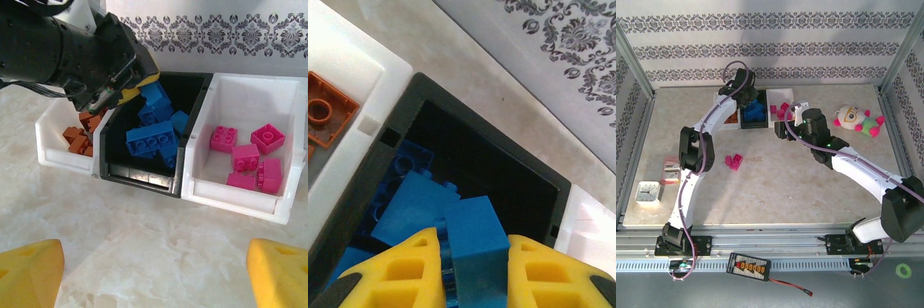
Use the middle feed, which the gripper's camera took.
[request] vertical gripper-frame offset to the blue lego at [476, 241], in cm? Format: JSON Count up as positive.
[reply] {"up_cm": 1.4}
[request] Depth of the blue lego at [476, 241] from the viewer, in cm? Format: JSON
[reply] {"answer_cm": 7.9}
